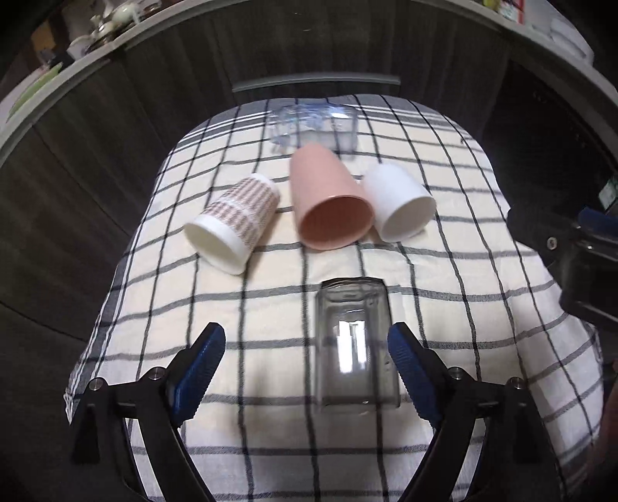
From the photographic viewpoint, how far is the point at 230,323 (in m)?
0.22

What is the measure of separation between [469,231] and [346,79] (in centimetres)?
68.5

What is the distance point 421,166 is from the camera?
294mm

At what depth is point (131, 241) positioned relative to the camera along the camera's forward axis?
279mm

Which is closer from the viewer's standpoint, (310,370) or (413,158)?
(310,370)

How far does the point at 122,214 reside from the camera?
63.0 centimetres

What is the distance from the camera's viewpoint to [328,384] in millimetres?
184

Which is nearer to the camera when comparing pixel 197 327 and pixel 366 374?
pixel 366 374

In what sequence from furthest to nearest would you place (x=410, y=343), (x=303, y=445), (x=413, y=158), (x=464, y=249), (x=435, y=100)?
1. (x=435, y=100)
2. (x=413, y=158)
3. (x=464, y=249)
4. (x=303, y=445)
5. (x=410, y=343)

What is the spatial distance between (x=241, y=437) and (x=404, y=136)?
0.46m

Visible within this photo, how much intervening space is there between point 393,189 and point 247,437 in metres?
0.26

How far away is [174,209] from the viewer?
0.970 ft

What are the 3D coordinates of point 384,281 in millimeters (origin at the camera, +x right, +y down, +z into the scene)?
(77, 18, 222)

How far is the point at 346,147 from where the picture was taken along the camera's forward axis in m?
0.30

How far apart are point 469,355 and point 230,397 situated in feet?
0.75

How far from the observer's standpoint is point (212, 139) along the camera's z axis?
1.206ft

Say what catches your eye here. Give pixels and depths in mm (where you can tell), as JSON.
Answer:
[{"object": "patterned paper cup", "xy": [235, 222], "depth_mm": 199}, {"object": "pink cup", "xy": [328, 201]}, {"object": "checked cloth", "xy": [270, 309], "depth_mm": 220}, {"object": "clear plastic container", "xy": [313, 123]}, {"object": "white cup", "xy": [398, 204], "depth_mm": 191}, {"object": "clear glass cup", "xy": [353, 340]}]

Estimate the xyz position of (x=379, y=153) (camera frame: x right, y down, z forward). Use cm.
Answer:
(10.8, -16.1, 31.1)
